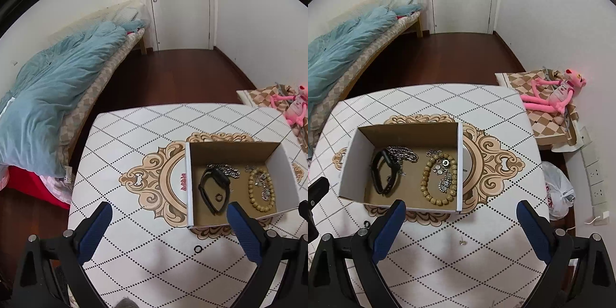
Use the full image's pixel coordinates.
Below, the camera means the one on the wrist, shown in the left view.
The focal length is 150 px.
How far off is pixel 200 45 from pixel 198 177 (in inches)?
91.90

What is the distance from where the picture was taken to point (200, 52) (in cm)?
165.4

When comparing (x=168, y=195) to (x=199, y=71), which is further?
(x=199, y=71)

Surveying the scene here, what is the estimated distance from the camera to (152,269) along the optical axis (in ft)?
0.583

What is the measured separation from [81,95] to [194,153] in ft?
1.583

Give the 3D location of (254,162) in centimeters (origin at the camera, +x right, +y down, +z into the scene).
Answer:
(19.7, 1.5, 23.7)

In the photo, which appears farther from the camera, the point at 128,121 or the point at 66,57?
the point at 66,57

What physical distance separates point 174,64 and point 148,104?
811 millimetres

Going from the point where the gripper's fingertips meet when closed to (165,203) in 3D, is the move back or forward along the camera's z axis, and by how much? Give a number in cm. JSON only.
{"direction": "forward", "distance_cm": 10.9}

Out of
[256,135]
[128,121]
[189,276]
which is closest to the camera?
[189,276]

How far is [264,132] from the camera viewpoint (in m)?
0.279

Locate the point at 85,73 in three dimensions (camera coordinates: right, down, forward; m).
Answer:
(-0.277, -0.320, 0.469)

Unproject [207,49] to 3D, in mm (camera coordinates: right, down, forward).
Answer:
(784, -1643, 1731)

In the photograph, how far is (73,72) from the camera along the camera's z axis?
42.3cm

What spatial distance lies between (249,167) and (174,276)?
0.791 ft

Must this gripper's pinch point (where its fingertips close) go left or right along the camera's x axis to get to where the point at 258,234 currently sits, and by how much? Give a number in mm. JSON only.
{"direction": "right", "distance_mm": 47}

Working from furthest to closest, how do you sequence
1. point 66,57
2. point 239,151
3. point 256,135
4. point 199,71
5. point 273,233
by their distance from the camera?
point 199,71, point 66,57, point 256,135, point 239,151, point 273,233

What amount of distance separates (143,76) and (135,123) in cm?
125.2

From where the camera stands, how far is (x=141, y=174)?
27.4 centimetres

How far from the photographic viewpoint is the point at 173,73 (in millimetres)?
1330

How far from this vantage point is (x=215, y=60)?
1468 millimetres

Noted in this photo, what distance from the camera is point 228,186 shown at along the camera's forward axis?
211 millimetres

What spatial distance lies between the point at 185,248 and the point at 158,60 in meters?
1.960

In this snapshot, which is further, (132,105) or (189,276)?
(132,105)

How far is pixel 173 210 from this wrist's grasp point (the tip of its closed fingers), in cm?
11.4

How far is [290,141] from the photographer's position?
25.2 cm

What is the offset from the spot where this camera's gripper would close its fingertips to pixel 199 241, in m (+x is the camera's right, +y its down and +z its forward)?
(0.056, 0.097, 0.064)
